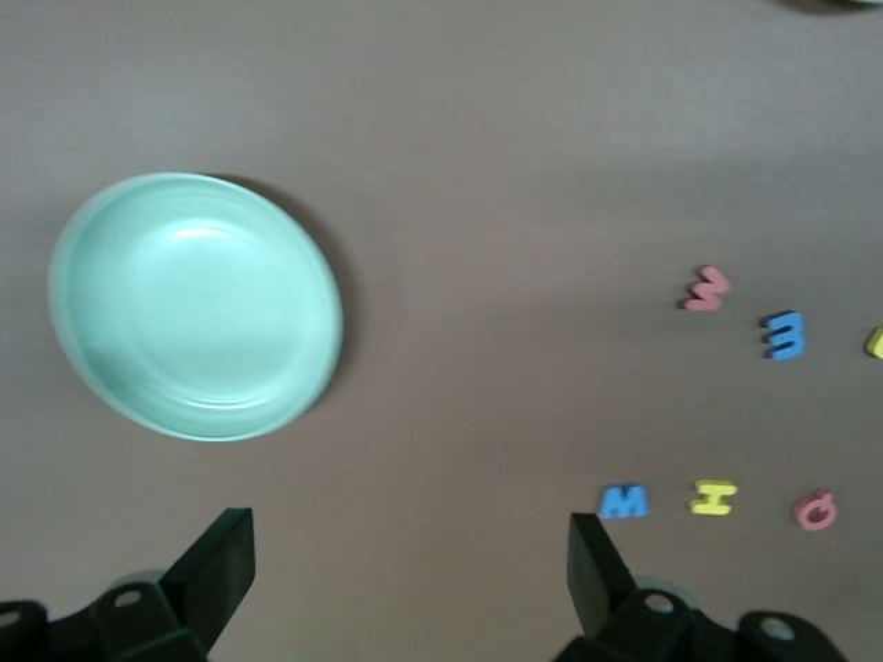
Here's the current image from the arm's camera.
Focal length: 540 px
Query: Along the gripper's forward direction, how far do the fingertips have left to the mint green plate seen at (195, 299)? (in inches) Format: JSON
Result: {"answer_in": 9.4}
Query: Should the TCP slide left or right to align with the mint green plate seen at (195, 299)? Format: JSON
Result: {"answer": "left"}
